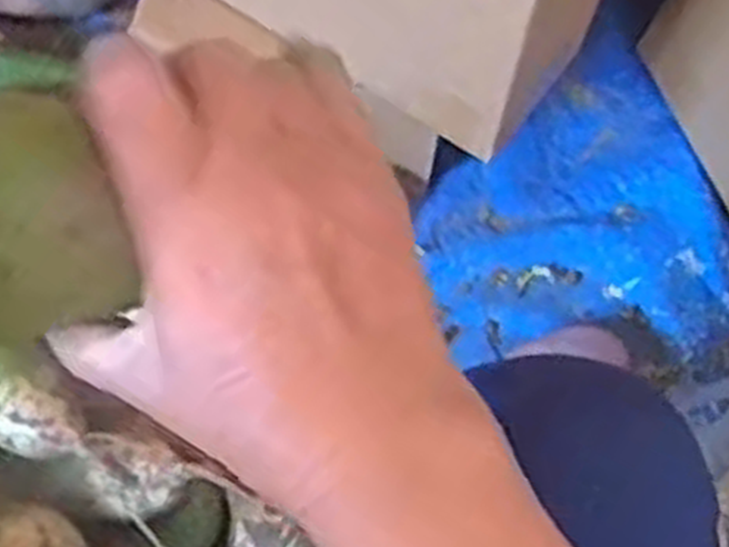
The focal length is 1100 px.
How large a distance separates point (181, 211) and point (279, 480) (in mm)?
71

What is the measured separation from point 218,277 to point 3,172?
0.177 feet

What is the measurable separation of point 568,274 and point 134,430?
343 mm

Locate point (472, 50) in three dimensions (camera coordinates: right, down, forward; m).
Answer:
(0.068, -0.139, 0.690)

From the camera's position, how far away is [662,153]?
872mm

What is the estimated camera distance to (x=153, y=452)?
71.1 centimetres

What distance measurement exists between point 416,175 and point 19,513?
37.6cm

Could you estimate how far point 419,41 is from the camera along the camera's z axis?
2.358ft

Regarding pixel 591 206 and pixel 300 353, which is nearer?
pixel 300 353

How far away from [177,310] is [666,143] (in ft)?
2.208

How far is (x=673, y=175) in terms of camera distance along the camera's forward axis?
0.865 meters

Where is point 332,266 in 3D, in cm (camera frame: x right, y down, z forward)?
(-0.8, -0.2, 28.2)

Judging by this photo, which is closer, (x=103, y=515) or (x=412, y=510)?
(x=412, y=510)

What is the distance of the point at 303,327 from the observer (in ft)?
0.905

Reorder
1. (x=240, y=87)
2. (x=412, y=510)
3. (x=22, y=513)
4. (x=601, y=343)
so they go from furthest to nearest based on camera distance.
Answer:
(x=601, y=343), (x=22, y=513), (x=240, y=87), (x=412, y=510)

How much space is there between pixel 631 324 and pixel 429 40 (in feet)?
0.905

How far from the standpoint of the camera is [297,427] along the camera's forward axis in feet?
0.908

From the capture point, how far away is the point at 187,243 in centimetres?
27.2

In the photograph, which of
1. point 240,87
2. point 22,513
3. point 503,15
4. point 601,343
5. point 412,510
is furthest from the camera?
point 601,343

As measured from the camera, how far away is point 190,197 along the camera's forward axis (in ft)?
0.887

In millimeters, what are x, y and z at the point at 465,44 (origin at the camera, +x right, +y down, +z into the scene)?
(63, -143, 690)

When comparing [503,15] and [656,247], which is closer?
[503,15]

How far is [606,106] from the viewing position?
0.892 meters
